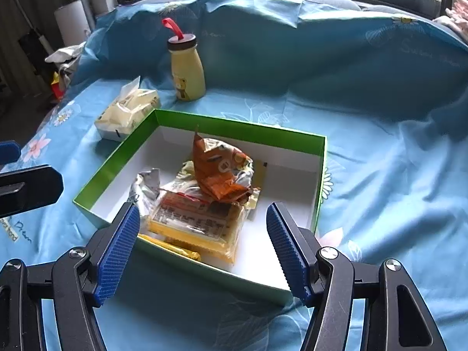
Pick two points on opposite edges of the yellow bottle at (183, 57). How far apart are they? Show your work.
Physical span ≈ 5.8 cm
Endpoints: (171, 60), (198, 55)
Span in pixels = √((198 − 171)² + (60 − 55)²) = 27 px
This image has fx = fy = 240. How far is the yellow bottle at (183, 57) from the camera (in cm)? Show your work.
Distance from the camera = focal length × physical span / span in pixels = 240 × 5.8 / 27 = 51.6 cm
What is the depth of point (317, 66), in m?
0.455
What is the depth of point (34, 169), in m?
0.087
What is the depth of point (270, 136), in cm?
32.2
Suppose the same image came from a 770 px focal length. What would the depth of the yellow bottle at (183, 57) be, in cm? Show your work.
Distance from the camera = focal length × physical span / span in pixels = 770 × 5.8 / 27 = 165.4 cm
